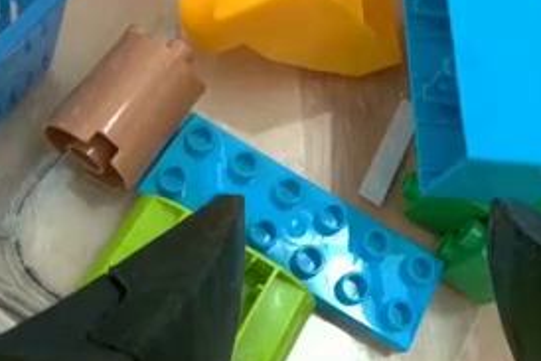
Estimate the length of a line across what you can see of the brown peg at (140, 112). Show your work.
Actual size ≈ 3.0 cm
Opposite edges: (89, 73), (171, 135)
Size in the image = √((171 − 89)² + (135 − 73)²) = 103 px
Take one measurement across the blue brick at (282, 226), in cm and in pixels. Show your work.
Actual size ≈ 9.5 cm
Opposite edges: (162, 155), (423, 310)
Size in the image = √((423 − 162)² + (310 − 155)²) = 304 px
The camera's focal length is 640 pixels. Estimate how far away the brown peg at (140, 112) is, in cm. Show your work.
Depth = focal length × actual size ÷ size in the image = 640 × 3.0 ÷ 103 = 18.6 cm
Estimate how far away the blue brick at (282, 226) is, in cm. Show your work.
Depth = focal length × actual size ÷ size in the image = 640 × 9.5 ÷ 304 = 20.0 cm
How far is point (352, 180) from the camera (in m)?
0.23
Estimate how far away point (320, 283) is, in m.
0.20
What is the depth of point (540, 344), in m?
0.09
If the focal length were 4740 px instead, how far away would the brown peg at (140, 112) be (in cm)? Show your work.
Depth = focal length × actual size ÷ size in the image = 4740 × 3.0 ÷ 103 = 138.1 cm
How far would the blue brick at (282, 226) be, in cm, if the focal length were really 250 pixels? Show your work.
Depth = focal length × actual size ÷ size in the image = 250 × 9.5 ÷ 304 = 7.8 cm
